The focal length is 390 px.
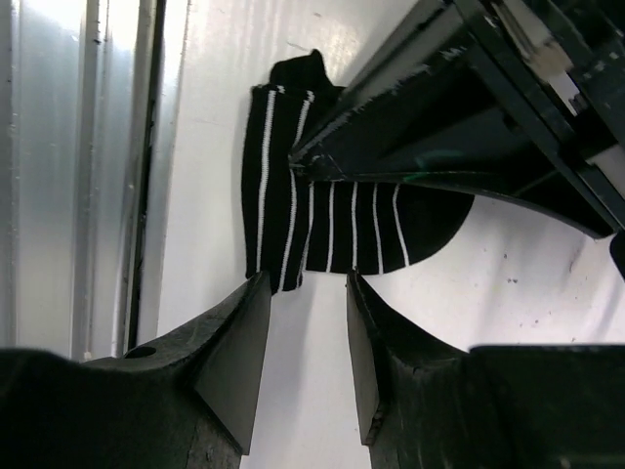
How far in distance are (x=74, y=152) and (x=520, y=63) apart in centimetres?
15.8

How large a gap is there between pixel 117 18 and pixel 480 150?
5.58 inches

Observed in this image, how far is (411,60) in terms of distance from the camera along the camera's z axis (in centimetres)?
11.1

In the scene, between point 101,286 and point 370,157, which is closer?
point 370,157

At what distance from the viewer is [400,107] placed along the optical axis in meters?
0.123

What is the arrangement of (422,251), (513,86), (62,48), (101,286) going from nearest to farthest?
(513,86) → (62,48) → (101,286) → (422,251)

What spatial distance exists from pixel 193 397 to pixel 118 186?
12.1 cm

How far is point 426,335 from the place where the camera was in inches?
3.38

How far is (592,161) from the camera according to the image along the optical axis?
4.21 inches

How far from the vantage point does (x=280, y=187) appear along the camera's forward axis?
0.167 meters

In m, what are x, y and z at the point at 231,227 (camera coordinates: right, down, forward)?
(-0.040, -0.002, 0.172)

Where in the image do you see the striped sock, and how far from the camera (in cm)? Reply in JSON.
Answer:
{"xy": [352, 235], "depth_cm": 18.3}

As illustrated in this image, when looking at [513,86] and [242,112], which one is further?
[242,112]

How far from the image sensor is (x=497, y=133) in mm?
125

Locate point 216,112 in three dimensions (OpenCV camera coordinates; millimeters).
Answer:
(-43, -49, 158)

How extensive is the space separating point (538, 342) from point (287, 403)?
148 mm

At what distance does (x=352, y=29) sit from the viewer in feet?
0.523

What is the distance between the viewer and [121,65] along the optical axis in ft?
0.481
